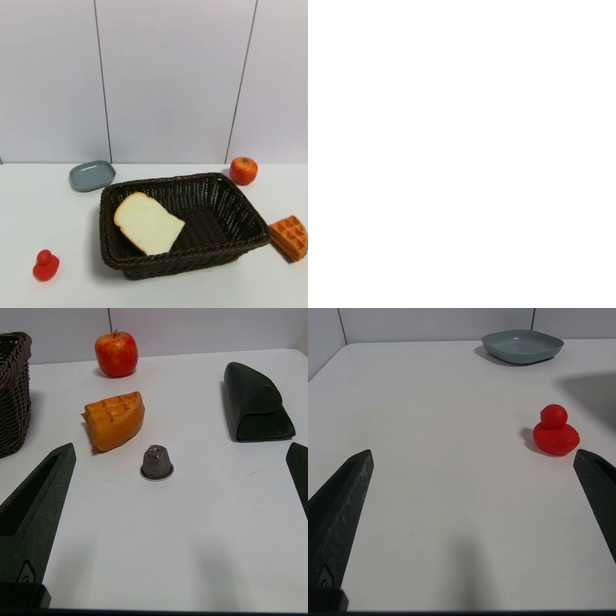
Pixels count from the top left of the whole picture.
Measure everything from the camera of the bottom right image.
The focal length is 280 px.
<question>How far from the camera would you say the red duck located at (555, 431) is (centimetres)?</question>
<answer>Roughly 29.8 centimetres from the viewpoint.</answer>
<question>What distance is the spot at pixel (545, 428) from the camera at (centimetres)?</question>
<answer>Maybe 30.1 centimetres.</answer>
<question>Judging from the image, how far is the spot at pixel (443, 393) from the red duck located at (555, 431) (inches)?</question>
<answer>Looks like 7.1 inches.</answer>
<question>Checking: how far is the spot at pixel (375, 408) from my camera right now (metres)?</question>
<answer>The spot at pixel (375, 408) sits about 0.379 metres away.</answer>
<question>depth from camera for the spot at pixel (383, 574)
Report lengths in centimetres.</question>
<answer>20.6 centimetres from the camera.</answer>
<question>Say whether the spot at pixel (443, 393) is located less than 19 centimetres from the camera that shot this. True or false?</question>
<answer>False</answer>
